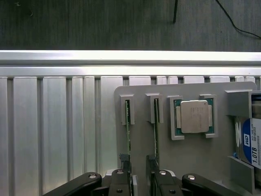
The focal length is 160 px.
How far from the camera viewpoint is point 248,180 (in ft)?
0.651

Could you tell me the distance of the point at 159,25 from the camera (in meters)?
1.089

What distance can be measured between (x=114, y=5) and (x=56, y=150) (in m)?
1.100

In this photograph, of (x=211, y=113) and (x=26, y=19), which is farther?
(x=26, y=19)

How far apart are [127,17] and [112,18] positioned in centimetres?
10.7

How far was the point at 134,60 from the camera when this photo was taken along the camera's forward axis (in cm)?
23.0

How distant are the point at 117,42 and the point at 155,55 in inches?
35.38

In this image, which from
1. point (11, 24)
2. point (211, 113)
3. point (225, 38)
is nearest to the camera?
point (211, 113)

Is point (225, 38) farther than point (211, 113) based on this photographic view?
Yes

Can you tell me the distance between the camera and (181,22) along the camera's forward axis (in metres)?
1.102

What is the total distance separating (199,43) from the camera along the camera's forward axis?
1108 mm

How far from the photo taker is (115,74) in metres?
0.228

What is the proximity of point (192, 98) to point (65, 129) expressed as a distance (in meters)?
0.183

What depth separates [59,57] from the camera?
0.222 metres

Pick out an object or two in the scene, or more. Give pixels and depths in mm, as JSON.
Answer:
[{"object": "square silver CPU chip", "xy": [195, 116], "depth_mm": 212}]

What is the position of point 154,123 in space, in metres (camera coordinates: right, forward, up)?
(0.031, 0.207, -0.030)

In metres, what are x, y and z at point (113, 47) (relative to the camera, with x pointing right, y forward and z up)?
(-0.110, 1.061, 0.343)

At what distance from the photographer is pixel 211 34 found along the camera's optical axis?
111.7cm
